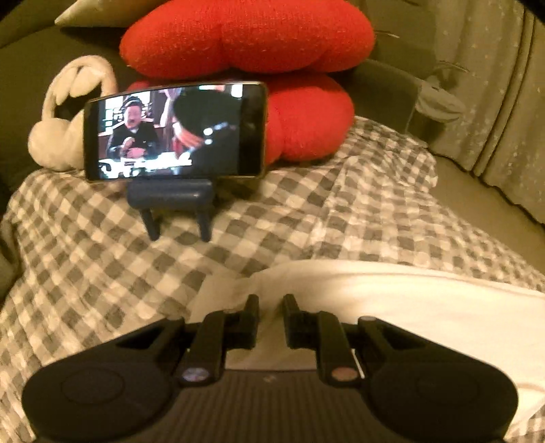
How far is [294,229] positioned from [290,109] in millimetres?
139

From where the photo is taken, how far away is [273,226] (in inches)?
9.10

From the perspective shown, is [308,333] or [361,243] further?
[361,243]

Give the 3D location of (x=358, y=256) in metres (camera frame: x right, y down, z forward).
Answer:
(0.073, 0.013, 0.202)

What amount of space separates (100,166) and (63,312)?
0.430 ft

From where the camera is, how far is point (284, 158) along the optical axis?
0.28 metres

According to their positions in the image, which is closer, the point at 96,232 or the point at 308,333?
the point at 308,333

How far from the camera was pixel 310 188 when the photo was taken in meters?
0.27

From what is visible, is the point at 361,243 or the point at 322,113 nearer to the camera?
the point at 361,243

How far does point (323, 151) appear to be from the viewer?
11.37 inches

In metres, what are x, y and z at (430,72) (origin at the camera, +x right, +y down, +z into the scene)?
(0.944, -0.982, 1.018)

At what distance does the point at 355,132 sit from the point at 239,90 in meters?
0.34

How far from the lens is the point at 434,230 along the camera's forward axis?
0.23 metres

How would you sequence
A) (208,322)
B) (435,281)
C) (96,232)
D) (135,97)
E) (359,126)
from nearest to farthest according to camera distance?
1. (208,322)
2. (135,97)
3. (435,281)
4. (96,232)
5. (359,126)

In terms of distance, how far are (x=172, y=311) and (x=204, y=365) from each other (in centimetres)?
12.6

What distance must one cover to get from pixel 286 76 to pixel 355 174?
149mm

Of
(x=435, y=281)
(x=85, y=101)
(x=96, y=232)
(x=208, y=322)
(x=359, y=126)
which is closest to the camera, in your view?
(x=208, y=322)

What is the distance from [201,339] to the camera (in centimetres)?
7.8

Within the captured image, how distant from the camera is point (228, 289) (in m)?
0.18

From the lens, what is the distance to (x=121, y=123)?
6.58 inches

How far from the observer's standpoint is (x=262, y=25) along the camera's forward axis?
0.17 m

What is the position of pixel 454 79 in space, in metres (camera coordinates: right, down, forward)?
(1.125, -0.978, 1.001)

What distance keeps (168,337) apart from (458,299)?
22.8 cm
